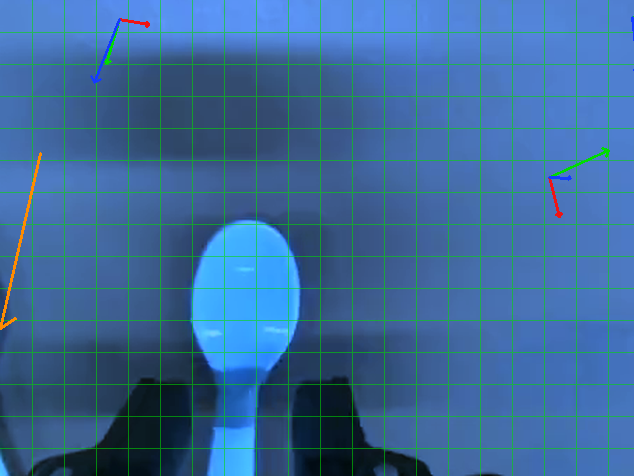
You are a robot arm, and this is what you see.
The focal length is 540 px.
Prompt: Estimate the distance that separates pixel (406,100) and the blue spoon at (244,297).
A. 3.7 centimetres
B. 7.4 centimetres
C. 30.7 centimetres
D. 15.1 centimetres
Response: B. 7.4 centimetres

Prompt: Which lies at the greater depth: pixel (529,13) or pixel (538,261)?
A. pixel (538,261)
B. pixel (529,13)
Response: A. pixel (538,261)

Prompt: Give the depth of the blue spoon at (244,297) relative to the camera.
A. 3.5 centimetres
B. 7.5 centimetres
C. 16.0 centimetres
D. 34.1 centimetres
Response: C. 16.0 centimetres

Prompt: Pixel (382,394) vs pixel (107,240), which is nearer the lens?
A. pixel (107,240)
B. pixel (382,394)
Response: A. pixel (107,240)

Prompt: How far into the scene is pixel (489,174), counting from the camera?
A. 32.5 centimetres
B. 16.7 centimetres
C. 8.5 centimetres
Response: B. 16.7 centimetres

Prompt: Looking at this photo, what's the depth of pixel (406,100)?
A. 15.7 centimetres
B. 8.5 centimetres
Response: A. 15.7 centimetres

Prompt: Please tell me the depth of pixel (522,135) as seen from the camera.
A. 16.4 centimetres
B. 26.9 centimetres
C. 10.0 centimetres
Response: A. 16.4 centimetres

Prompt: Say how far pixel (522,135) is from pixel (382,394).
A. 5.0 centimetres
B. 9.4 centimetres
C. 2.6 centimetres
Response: B. 9.4 centimetres

